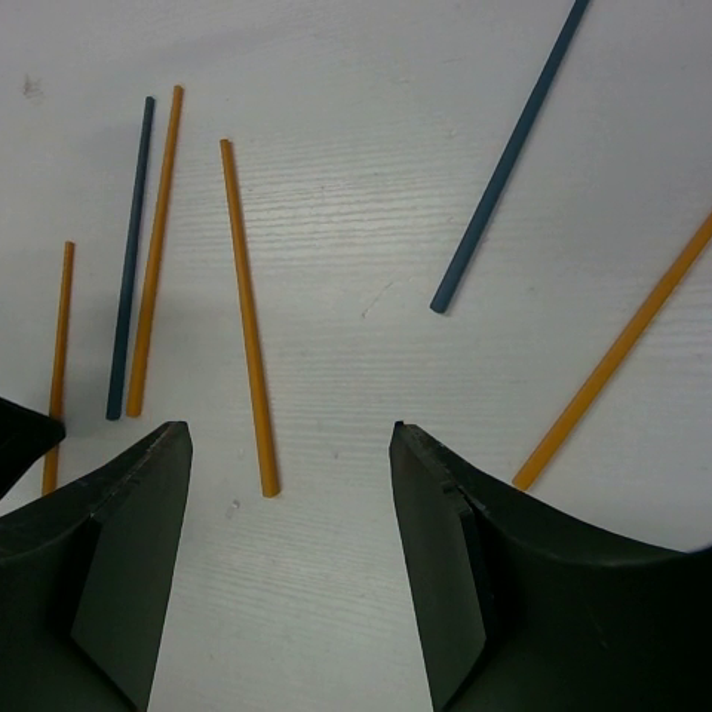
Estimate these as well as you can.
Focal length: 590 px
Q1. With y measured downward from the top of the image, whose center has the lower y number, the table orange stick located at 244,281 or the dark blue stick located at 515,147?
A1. The dark blue stick.

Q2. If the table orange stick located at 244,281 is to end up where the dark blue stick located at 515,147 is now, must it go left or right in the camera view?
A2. Right.

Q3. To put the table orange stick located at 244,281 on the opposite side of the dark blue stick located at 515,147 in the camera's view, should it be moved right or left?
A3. Right.

